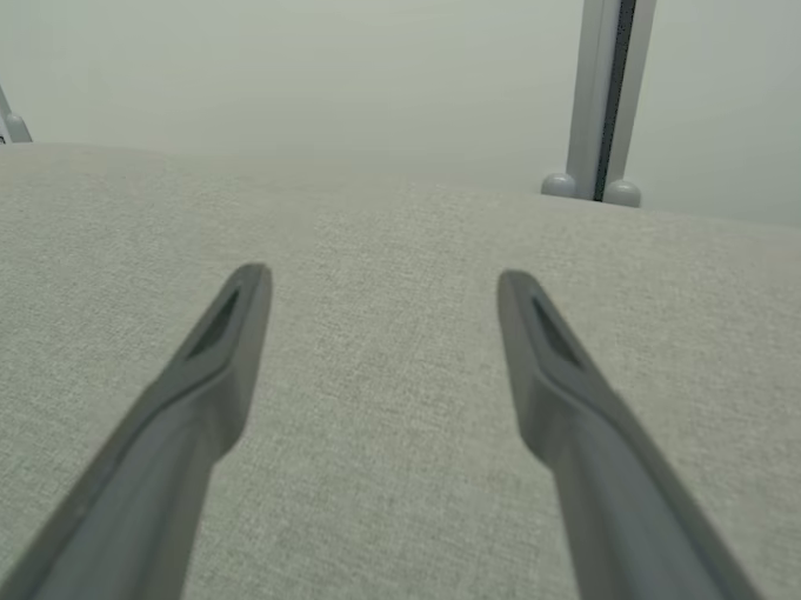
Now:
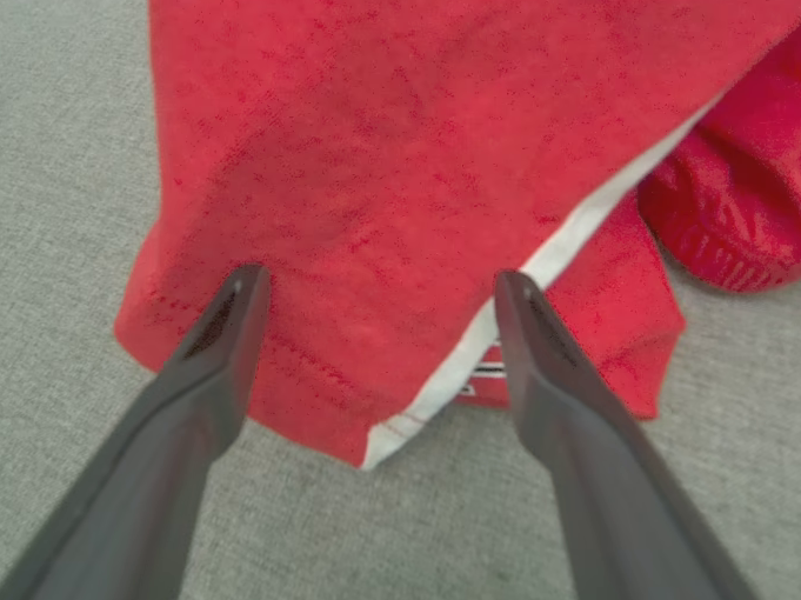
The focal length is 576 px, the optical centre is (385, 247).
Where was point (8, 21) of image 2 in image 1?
[15, 265]
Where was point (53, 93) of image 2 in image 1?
[47, 334]
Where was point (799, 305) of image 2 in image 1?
hidden
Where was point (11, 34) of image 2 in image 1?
[16, 277]
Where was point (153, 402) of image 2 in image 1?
on the gripper
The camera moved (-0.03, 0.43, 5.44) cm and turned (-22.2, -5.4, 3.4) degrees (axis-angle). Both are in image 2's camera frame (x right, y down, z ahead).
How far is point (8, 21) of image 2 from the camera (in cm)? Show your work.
Same point in image 1: (15, 265)
Lens distortion: small
With the camera's turn undone = (15, 265) rotated by (22.2, 5.4, -3.4) degrees = (65, 59)
Shift in x = 65 - 8 = 57 px
Pixels from centre = 65 - 385 = -320 px
Depth = (focal length * move right - pixels from centre * move ahead) / shift = (576 * (-0.03) - (-320) * 5.44) / 57 = (-17.28 - (-1740.8)) / 57 = 1723.52 / 57 = 30.2 cm
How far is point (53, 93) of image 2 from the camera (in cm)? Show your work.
Same point in image 1: (47, 334)
Lens distortion: small
With the camera's turn undone = (47, 334) rotated by (22.2, 5.4, -3.4) degrees = (112, 127)
Shift in x = 112 - 53 = 59 px
Pixels from centre = 112 - 385 = -273 px
Depth = (focal length * move right - pixels from centre * move ahead) / shift = (576 * (-0.03) - (-273) * 5.44) / 59 = (-17.28 - (-1485.12)) / 59 = 1467.84 / 59 = 24.9 cm
